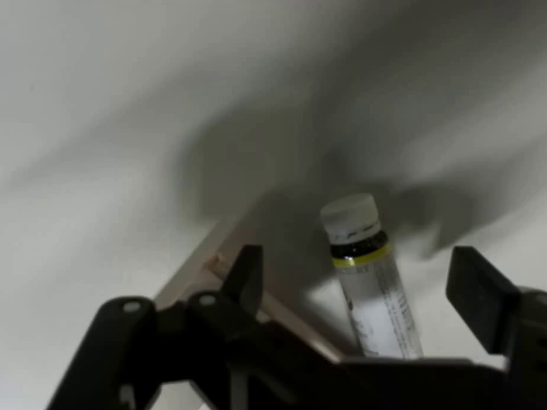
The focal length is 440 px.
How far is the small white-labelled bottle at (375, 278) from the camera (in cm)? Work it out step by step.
True span ≈ 2.3 cm
Edges: (341, 289), (398, 272)
Span in pixels = √((398 − 341)² + (289 − 272)²) = 59 px
Depth = focal length × true span ÷ span in pixels = 440 × 2.3 ÷ 59 = 17.2 cm
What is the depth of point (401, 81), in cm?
17.8
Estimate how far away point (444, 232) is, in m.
0.19
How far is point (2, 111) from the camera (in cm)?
17.2
